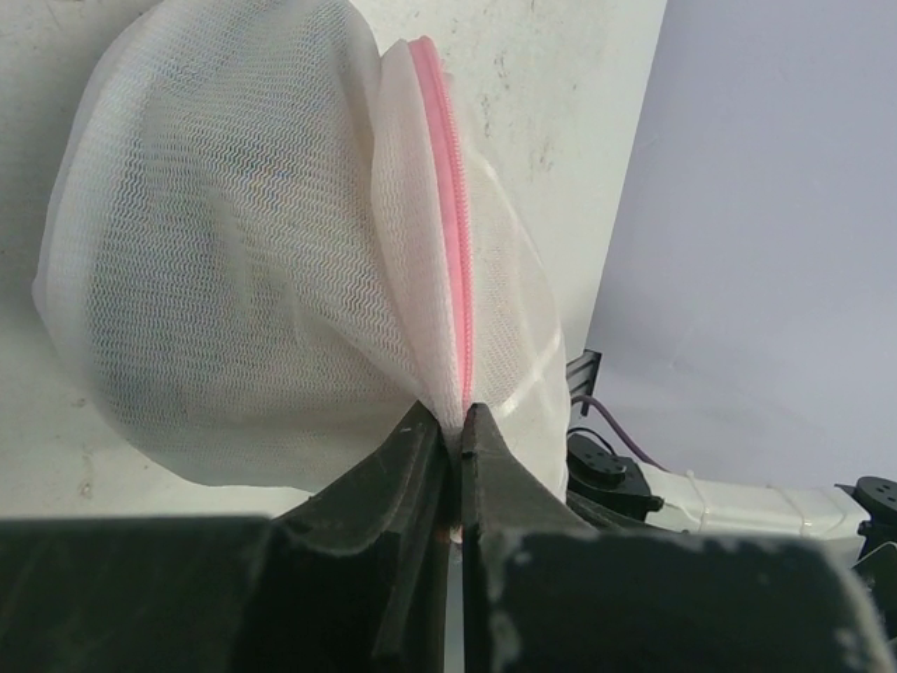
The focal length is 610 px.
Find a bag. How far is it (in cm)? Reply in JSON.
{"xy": [292, 286], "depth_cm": 14.6}
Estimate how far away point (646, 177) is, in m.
0.757
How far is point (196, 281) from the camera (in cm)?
14.9
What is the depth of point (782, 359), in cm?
72.1
